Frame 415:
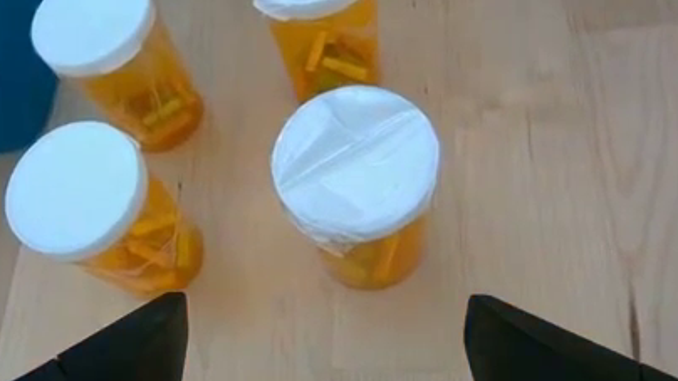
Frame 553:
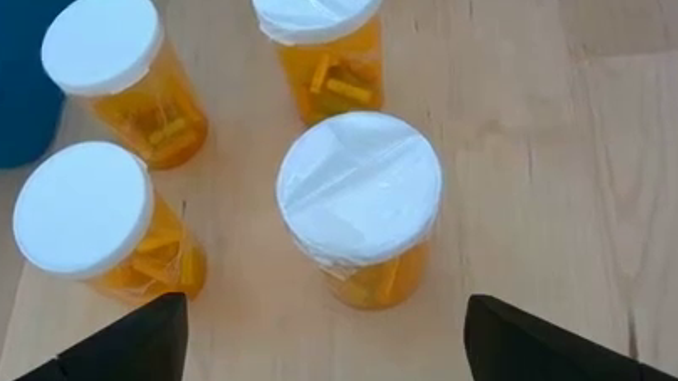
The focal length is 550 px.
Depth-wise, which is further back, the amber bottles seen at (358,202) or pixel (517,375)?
amber bottles seen at (358,202)
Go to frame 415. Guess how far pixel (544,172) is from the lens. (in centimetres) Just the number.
21.6
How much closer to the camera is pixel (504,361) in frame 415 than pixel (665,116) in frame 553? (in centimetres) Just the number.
13.9
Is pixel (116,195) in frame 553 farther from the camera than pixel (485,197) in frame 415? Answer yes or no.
no
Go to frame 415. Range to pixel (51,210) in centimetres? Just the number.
15.4
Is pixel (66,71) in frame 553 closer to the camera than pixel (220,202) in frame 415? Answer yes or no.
yes
